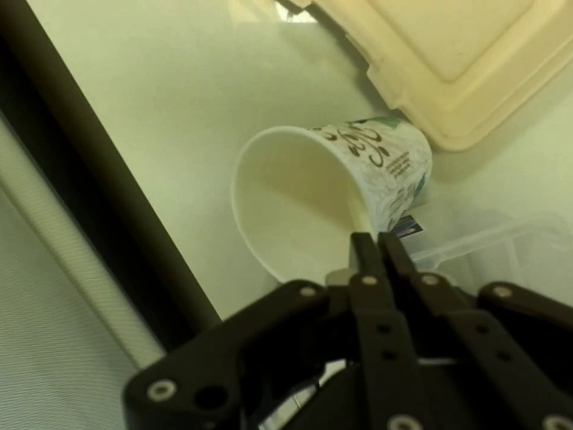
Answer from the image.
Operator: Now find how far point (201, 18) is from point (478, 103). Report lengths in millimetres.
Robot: around 190 mm
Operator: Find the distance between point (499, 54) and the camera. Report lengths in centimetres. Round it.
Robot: around 29 cm
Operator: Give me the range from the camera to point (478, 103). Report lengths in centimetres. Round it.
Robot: around 29 cm
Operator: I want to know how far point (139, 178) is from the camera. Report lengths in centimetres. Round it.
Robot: around 32 cm
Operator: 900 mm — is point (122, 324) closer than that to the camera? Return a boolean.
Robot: true
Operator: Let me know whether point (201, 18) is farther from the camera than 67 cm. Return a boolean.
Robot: false
